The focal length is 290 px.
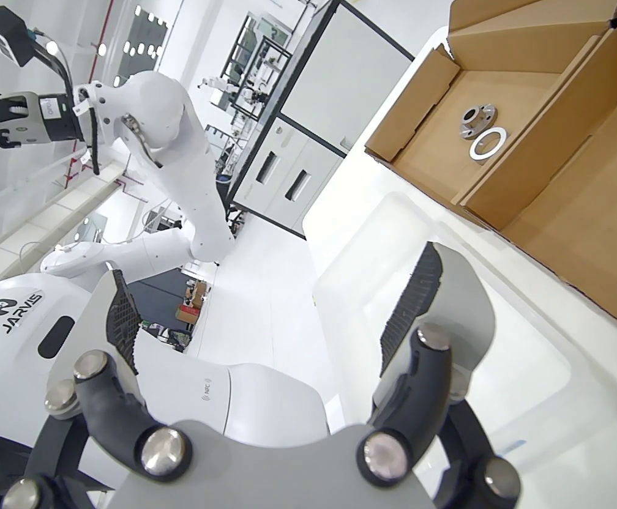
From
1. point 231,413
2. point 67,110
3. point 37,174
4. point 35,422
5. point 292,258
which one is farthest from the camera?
point 37,174

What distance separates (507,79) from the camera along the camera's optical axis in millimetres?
443

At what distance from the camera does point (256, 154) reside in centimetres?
96.8

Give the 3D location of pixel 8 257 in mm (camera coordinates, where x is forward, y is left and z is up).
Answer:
(4521, 5368, -64)

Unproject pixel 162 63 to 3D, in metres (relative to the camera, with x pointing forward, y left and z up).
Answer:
(5.244, 2.841, 3.671)

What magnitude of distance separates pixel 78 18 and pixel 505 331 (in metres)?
6.824

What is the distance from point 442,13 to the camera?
7.055 feet

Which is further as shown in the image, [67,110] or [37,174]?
[37,174]

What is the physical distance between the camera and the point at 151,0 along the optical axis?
190.72 inches

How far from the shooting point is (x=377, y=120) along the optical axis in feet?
2.423

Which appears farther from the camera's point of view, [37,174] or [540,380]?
[37,174]

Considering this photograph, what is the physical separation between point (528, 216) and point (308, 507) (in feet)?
1.246

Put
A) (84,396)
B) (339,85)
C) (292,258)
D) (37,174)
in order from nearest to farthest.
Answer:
(84,396) < (339,85) < (292,258) < (37,174)

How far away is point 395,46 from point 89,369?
115.1 cm

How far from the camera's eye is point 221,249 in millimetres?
596

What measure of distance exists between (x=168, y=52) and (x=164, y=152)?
21.418ft

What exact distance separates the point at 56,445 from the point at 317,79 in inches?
41.28

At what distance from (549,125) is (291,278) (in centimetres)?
255.4

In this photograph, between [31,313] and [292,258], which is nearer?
[31,313]

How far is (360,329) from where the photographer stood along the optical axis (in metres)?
0.495

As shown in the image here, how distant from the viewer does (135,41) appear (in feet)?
16.457

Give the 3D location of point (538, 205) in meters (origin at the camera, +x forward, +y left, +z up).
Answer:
(0.330, -0.247, 0.053)

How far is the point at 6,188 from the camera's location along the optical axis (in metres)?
4.317
